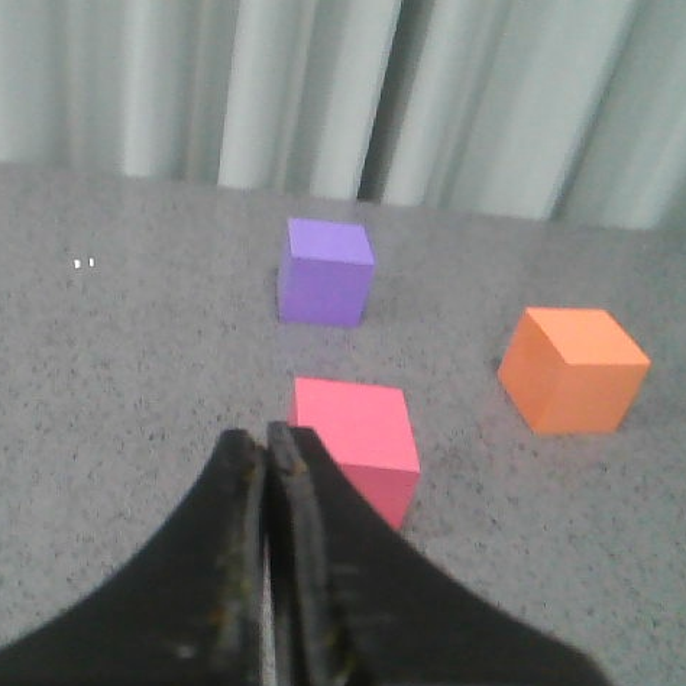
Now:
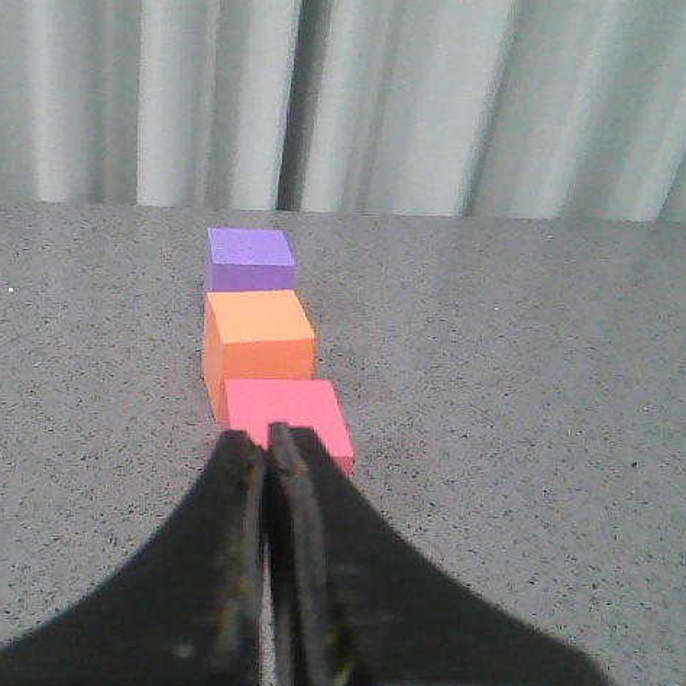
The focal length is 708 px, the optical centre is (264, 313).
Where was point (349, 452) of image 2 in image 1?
[415, 459]
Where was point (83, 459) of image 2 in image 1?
[150, 438]
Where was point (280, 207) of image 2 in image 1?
[361, 197]
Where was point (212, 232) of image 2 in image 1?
[292, 222]
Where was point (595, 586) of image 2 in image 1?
[656, 625]
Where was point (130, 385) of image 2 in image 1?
[200, 368]
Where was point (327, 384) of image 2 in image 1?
[398, 390]
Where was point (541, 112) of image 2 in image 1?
[648, 116]
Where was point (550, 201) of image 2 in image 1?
[648, 211]
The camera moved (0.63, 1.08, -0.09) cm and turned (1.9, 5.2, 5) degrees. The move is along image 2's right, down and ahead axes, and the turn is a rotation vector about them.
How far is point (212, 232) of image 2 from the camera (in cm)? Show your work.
In image 1: (292, 222)
Lens distortion: small
Without the rotation = (292, 222) rotated by (-1.9, -5.2, -5) degrees = (221, 246)
Disparity in y = 246 − 232 = 14 px
Pixels from centre = 246 − 313 = -67 px
Depth = (focal length × move down − pixels from centre × move ahead) / disparity = (708 × 1.08 − (-67) × (-0.09)) / 14 = (764.64 − 6.03) / 14 = 758.61 / 14 = 54.2 cm
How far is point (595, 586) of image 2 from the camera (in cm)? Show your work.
In image 1: (656, 625)
Lens distortion: small
Without the rotation = (656, 625) rotated by (-1.9, -5.2, -5) degrees = (606, 607)
Disparity in y = 607 − 586 = 21 px
Pixels from centre = 607 − 313 = 294 px
Depth = (focal length × move down − pixels from centre × move ahead) / disparity = (708 × 1.08 − 294 × (-0.09)) / 21 = (764.64 − (-26.46)) / 21 = 791.1 / 21 = 37.7 cm
